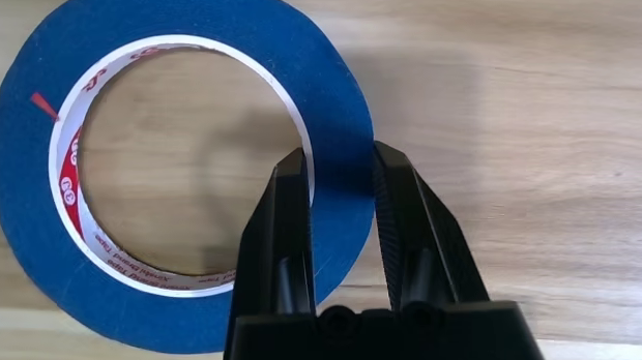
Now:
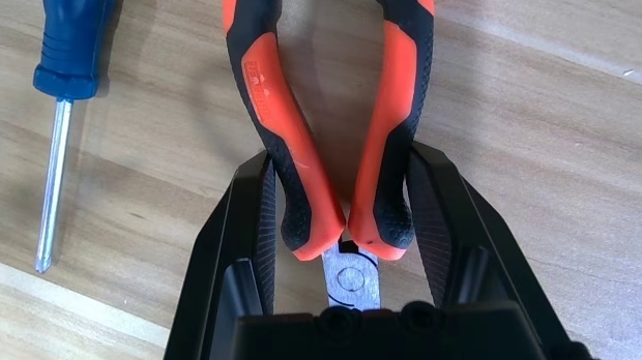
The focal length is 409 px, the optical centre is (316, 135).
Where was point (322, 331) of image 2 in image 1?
on the gripper
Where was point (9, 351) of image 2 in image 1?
out of view
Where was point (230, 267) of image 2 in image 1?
on the gripper
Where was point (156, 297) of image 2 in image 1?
out of view
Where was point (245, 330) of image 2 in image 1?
on the gripper
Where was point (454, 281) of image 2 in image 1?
on the gripper
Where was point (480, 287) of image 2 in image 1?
on the gripper
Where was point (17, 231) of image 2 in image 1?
out of view
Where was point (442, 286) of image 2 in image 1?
on the gripper
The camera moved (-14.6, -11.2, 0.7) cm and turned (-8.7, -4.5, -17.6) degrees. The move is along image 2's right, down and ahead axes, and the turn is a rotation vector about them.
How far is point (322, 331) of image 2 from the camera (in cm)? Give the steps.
In image 1: it moves with the camera, so can't triangulate
Estimated depth ≈ 6.2 cm
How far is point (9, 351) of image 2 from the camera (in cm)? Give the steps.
In image 1: out of view, so can't triangulate
Estimated depth ≈ 16.8 cm
